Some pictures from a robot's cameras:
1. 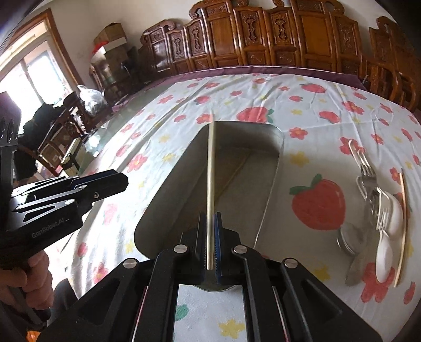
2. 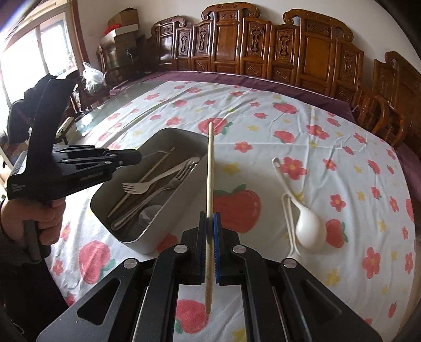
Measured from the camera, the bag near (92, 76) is 47.2 inches away.
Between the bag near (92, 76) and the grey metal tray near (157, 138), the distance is 73.7 inches.
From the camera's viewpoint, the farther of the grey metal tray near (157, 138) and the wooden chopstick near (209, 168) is the grey metal tray.
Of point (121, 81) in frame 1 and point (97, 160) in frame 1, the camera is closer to point (97, 160) in frame 1.
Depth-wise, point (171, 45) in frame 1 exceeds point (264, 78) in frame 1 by 27.0 inches.
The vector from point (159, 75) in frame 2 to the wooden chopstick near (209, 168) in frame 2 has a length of 61.5 inches.
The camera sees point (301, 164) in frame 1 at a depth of 8.3 inches.
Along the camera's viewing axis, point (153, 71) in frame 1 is 56.1 inches out.
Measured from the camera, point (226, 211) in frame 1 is 8.0 inches away.
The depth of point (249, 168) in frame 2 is 11.2 inches.
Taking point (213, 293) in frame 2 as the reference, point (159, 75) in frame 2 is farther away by 44.0 inches.
